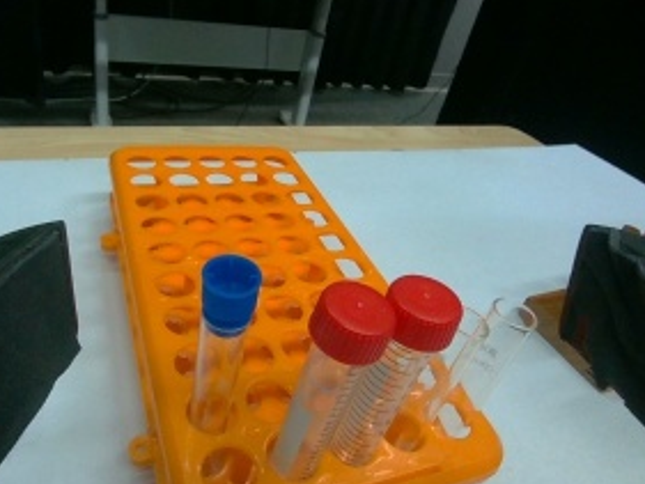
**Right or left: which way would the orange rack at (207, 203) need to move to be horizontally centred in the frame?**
right

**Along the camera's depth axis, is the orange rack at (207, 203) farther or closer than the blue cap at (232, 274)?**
farther

